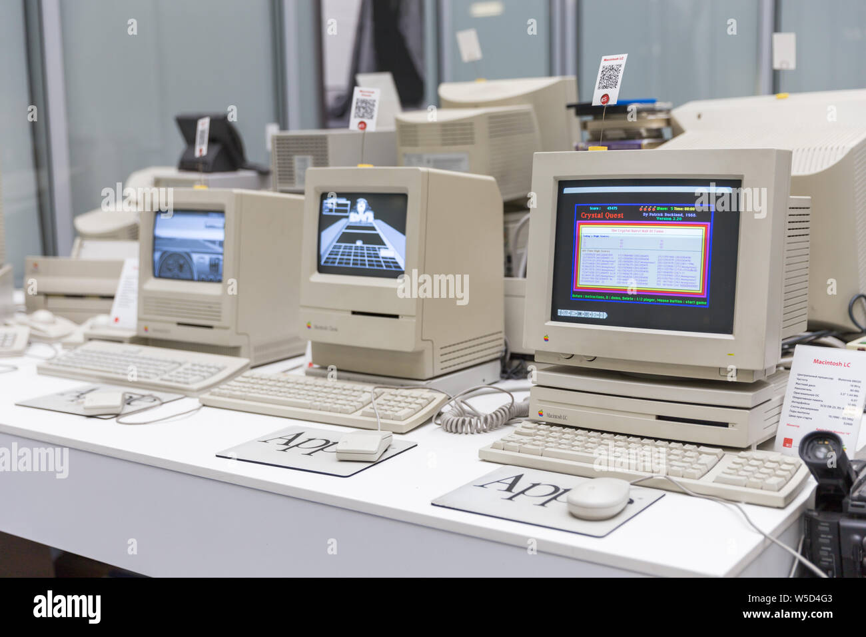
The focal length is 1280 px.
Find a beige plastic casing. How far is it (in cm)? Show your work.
Position in the image: (667, 344)
Opposite edges: (527, 284), (781, 258)
Span in the image = √((781 − 527)² + (284 − 258)²) = 255 px
Actual span ≈ 34.4 cm
Depth = focal length × actual span ÷ span in the image = 1280 × 34.4 ÷ 255 = 172.7 cm
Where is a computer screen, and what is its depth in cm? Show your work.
Position in the image: (646, 254)
Opposite edges: (554, 254), (736, 254)
Span in the image = 736 − 554 = 182 px
Actual span ≈ 25.0 cm
Depth = focal length × actual span ÷ span in the image = 1280 × 25.0 ÷ 182 = 175.8 cm
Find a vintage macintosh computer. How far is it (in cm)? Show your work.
Position in the image: (664, 313)
Opposite edges: (659, 487), (669, 152)
Span in the image = √((669 − 659)² + (487 − 152)²) = 335 px
Actual span ≈ 45.8 cm
Depth = focal length × actual span ÷ span in the image = 1280 × 45.8 ÷ 335 = 175.0 cm
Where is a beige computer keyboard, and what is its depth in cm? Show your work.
Position in the image: (652, 460)
Opposite edges: (483, 447), (805, 481)
Span in the image = √((805 − 483)² + (481 − 447)²) = 324 px
Actual span ≈ 42.2 cm
Depth = focal length × actual span ÷ span in the image = 1280 × 42.2 ÷ 324 = 166.7 cm
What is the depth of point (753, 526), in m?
1.49
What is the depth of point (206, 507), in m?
1.77
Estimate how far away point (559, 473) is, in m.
1.69
